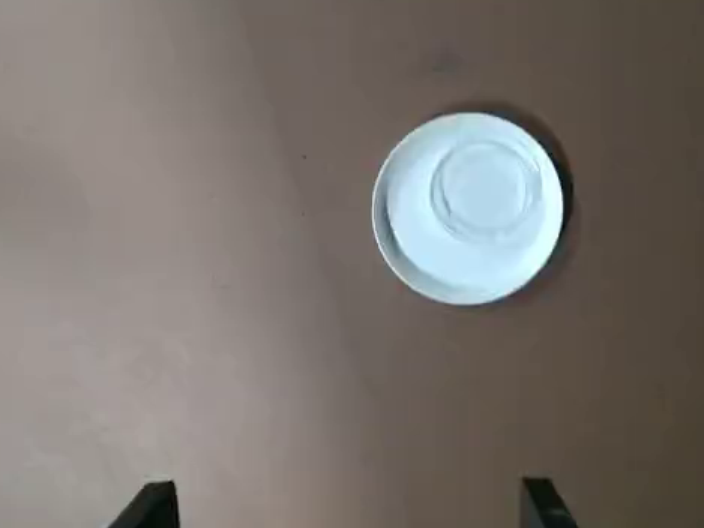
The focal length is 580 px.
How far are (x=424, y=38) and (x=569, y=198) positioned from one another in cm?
20.9

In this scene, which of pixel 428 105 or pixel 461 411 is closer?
pixel 428 105

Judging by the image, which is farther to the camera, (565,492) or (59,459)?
(59,459)

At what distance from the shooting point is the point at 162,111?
589 mm

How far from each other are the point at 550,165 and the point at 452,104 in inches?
4.34

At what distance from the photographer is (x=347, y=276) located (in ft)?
1.973

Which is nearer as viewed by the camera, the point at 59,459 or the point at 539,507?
the point at 539,507

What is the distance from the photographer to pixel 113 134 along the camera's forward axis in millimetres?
598

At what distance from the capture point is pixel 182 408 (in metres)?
0.648

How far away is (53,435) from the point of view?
67.0cm

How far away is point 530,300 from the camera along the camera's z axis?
58.7cm

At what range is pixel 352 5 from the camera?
552mm

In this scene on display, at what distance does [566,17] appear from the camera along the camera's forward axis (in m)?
0.533

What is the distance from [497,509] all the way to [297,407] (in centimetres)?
25.2

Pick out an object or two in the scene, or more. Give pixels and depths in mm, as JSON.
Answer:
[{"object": "ringed dish", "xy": [469, 207], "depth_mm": 573}]

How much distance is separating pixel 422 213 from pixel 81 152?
349 mm

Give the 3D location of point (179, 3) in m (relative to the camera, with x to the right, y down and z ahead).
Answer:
(-0.163, -0.248, 0.568)

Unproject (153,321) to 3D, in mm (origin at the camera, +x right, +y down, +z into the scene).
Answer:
(-211, 62, 632)
